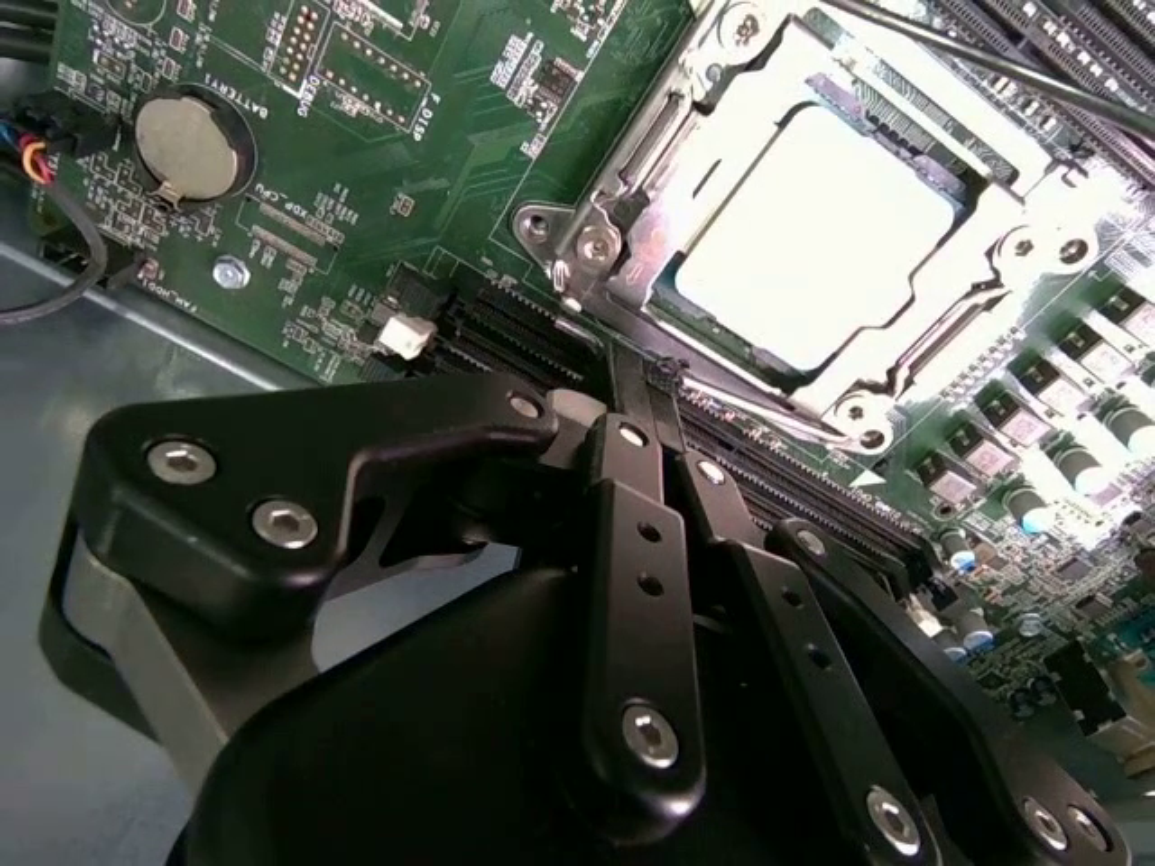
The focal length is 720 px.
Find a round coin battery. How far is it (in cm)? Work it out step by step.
Location: (186, 148)
Endpoints: (137, 162), (248, 125)
Span in pixels = sqrt((248 - 137)^2 + (162 - 125)^2) = 117 px
Actual span ≈ 2.3 cm
Depth = focal length * actual span / span in pixels = 720 * 2.3 / 117 = 14.2 cm
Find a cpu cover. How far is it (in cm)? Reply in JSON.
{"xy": [672, 172], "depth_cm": 13.4}
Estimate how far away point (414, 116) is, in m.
0.138
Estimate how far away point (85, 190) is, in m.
0.151
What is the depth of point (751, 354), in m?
0.159
